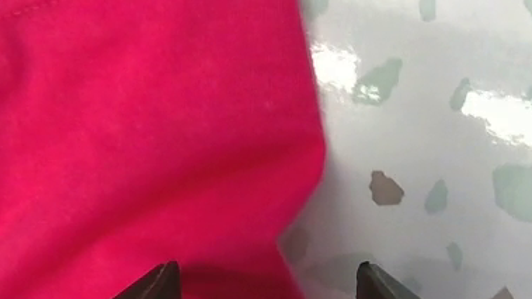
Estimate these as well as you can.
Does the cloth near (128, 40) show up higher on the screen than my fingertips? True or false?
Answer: True.
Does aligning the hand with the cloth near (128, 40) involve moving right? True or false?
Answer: false
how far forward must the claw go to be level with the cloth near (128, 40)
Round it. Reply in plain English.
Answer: The approach depth from the fingertips to the cloth near (128, 40) is about 6 cm.
